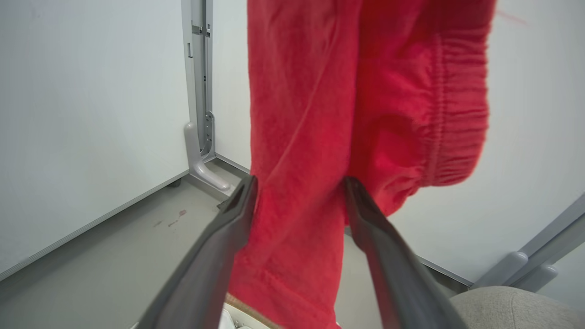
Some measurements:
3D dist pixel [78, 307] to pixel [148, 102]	0.477m
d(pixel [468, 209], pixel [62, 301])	0.944m
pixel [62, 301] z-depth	0.451m
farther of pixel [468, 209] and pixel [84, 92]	pixel [468, 209]
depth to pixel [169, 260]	0.576m
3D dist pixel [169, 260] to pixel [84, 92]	0.431m
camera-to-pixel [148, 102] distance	0.529m
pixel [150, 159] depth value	0.600m
